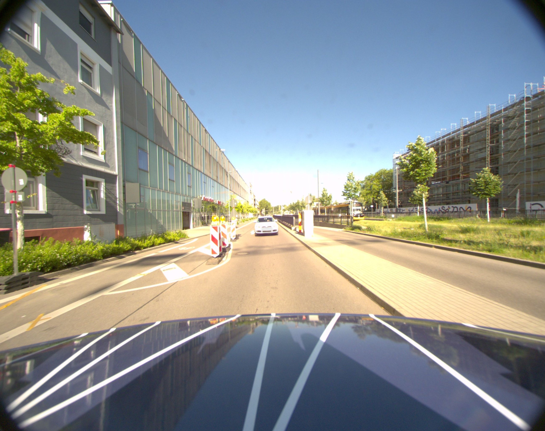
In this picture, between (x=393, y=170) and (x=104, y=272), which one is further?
(x=393, y=170)

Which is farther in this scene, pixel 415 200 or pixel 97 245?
pixel 415 200

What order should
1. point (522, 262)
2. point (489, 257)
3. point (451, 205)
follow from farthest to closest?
point (451, 205) → point (489, 257) → point (522, 262)

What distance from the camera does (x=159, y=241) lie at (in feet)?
38.6

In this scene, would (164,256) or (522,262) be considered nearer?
(522,262)

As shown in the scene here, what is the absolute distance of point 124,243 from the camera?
9.53 meters

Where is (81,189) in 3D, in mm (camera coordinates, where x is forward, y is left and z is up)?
(11225, 11285, 1670)

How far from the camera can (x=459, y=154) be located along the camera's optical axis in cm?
4180

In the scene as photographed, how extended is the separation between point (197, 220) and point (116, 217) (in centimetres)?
1588

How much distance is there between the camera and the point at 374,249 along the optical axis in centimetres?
879

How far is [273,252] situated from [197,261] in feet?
11.0

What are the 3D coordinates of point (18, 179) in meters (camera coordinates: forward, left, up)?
(4.63, 6.17, 0.93)

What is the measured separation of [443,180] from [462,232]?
6210cm

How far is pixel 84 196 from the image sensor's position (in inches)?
450

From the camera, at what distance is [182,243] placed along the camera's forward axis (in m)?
13.9

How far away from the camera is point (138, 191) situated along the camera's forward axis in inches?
576

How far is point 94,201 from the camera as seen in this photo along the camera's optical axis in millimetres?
12633

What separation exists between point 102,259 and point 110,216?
295 inches

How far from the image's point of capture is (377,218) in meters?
35.6

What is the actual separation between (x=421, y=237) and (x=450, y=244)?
2.12 metres

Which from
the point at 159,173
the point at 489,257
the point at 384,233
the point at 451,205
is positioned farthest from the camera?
the point at 451,205

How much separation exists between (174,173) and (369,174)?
73736mm

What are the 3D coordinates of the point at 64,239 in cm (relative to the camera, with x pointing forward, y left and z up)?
(1028, 1121, -115)
